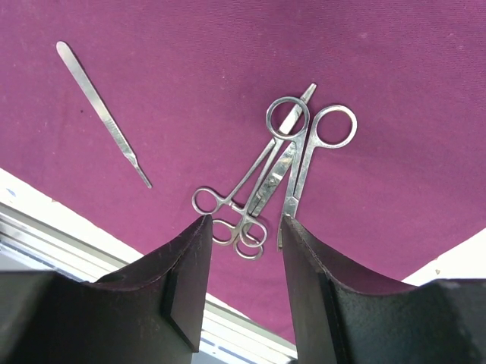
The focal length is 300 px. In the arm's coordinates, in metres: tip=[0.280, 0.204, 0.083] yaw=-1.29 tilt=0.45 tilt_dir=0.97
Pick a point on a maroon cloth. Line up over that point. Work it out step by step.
Maroon cloth: at (187, 75)
Going straight down, the gripper lands at: (277, 162)
Offset right in the picture: about -0.062 m
Offset up in the picture: about 0.055 m
Picture right, in the arm's axes = (cos(yaw), sin(yaw)) = (cos(-1.29), sin(-1.29)) = (0.277, -0.961)
Picture up, in the arm's axes = (-sin(yaw), cos(yaw)) = (0.961, 0.277)
Move = offset right * picture right + offset up * picture up = -0.062 * (0.277, -0.961) + 0.055 * (0.961, 0.277) = (0.036, 0.075) m
Target = tip + move = (0.280, 0.204) + (0.036, 0.075) = (0.316, 0.279) m
Length of the move = sqrt(0.036^2 + 0.075^2) = 0.083 m
Lined up already (within 0.02 m)? 0.083 >= 0.02, so no
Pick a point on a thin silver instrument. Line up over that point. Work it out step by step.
Thin silver instrument: at (66, 54)
Going straight down, the gripper lands at: (277, 162)
Offset right in the picture: about -0.158 m
Offset up in the picture: about 0.064 m
Picture right, in the arm's axes = (cos(yaw), sin(yaw)) = (cos(-1.29), sin(-1.29)) = (0.277, -0.961)
Picture up, in the arm's axes = (-sin(yaw), cos(yaw)) = (0.961, 0.277)
Move = offset right * picture right + offset up * picture up = -0.158 * (0.277, -0.961) + 0.064 * (0.961, 0.277) = (0.018, 0.170) m
Target = tip + move = (0.280, 0.204) + (0.018, 0.170) = (0.298, 0.374) m
Length of the move = sqrt(0.018^2 + 0.170^2) = 0.171 m
Lined up already (within 0.02 m)? 0.171 >= 0.02, so no
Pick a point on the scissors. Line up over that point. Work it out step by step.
Scissors: at (250, 211)
Going straight down, the gripper lands at: (277, 162)
Offset right in the picture: about -0.020 m
Offset up in the picture: about -0.048 m
Picture right, in the arm's axes = (cos(yaw), sin(yaw)) = (cos(-1.29), sin(-1.29)) = (0.277, -0.961)
Picture up, in the arm's axes = (-sin(yaw), cos(yaw)) = (0.961, 0.277)
Move = offset right * picture right + offset up * picture up = -0.020 * (0.277, -0.961) + (-0.048) * (0.961, 0.277) = (-0.052, 0.006) m
Target = tip + move = (0.280, 0.204) + (-0.052, 0.006) = (0.228, 0.210) m
Length of the move = sqrt((-0.052)^2 + 0.006^2) = 0.052 m
Lined up already (within 0.02 m)? 0.052 >= 0.02, so no
